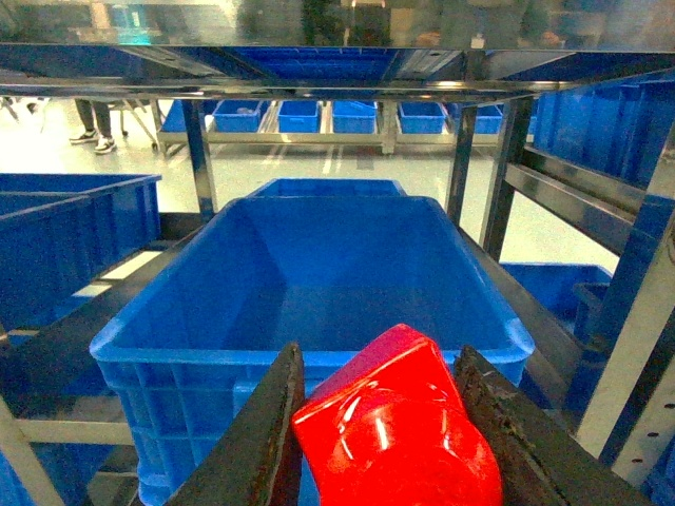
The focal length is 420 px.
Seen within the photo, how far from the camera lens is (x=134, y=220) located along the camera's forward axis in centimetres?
103.0

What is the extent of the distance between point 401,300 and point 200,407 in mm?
436

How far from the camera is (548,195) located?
2.705 feet

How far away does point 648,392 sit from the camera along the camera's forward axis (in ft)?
1.547

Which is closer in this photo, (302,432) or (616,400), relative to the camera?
(302,432)

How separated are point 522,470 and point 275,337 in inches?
22.32

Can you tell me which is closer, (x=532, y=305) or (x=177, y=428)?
(x=177, y=428)

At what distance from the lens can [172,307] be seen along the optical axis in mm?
416

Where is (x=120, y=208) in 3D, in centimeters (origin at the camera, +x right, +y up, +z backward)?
(-50.3, 12.7, -95.7)

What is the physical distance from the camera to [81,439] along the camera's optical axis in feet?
1.563

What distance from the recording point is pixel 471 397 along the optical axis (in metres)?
0.084

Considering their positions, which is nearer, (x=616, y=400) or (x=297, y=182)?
(x=616, y=400)

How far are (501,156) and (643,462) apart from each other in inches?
27.10

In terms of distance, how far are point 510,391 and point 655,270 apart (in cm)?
36.3

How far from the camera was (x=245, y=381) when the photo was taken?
0.295 m

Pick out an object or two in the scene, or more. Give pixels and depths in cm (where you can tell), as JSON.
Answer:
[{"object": "big dark blue ribbed crate", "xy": [316, 273]}, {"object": "steel shelf", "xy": [497, 180], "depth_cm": 102.8}]

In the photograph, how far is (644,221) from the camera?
0.358 m

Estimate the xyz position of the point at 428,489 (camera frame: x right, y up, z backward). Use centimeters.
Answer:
(1.4, -3.6, -6.7)
